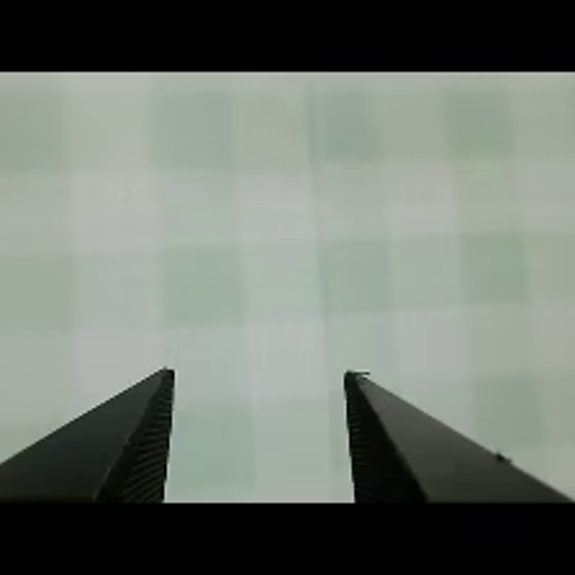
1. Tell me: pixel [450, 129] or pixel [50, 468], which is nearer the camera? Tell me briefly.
Pixel [50, 468] is nearer the lens.
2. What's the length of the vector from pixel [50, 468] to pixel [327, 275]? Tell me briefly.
It's about 25 cm.
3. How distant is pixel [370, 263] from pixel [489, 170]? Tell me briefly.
Looks like 9 cm.
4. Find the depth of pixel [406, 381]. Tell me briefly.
That's 32 cm.
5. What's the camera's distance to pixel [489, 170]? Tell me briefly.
Close to 34 cm.
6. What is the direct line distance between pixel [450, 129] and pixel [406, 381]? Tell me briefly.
Around 14 cm, point to point.
